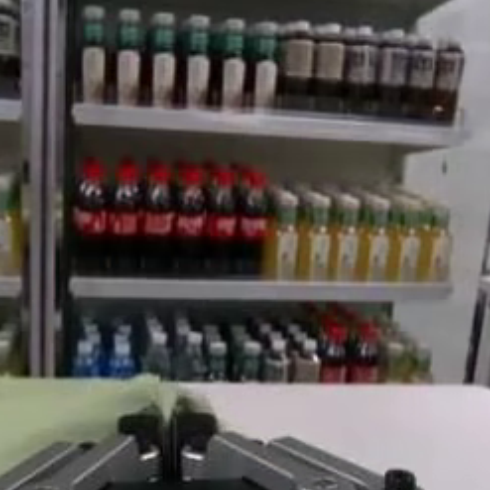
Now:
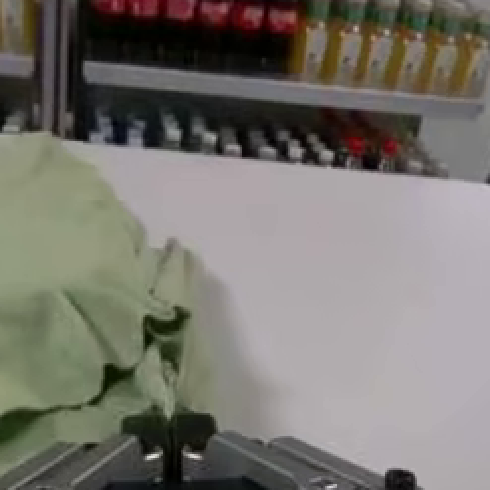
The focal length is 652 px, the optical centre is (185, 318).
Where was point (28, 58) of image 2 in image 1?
[17, 279]
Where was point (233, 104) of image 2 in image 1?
[214, 304]
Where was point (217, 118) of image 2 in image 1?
[199, 317]
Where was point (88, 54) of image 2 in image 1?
[73, 271]
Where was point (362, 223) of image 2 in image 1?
[364, 446]
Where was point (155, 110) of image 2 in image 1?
[140, 313]
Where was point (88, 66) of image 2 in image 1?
[74, 281]
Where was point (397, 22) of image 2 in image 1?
[360, 221]
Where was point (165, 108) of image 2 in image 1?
[150, 311]
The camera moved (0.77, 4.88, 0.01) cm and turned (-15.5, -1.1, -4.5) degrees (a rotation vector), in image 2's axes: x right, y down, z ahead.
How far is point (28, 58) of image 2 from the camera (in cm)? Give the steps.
In image 1: (17, 279)
Lens distortion: small
With the camera's turn undone = (17, 279) rotated by (15.5, 1.1, 4.5) degrees = (32, 82)
Shift in y = 82 - 58 = 24 px
Pixels from centre = 82 - 318 = -236 px
Depth = (focal length * move down - pixels from centre * move ahead) / shift = (652 * 4.88 - (-236) * 0.01) / 24 = (3181.76 - (-2.36)) / 24 = 3184.12 / 24 = 132.7 cm
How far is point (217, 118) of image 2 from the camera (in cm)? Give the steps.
In image 1: (199, 317)
Lens distortion: small
With the camera's turn undone = (199, 317) rotated by (15.5, 1.1, 4.5) degrees = (220, 138)
Shift in y = 138 - 118 = 20 px
Pixels from centre = 138 - 318 = -180 px
Depth = (focal length * move down - pixels from centre * move ahead) / shift = (652 * 4.88 - (-180) * 0.01) / 20 = (3181.76 - (-1.8)) / 20 = 3183.56 / 20 = 159.2 cm
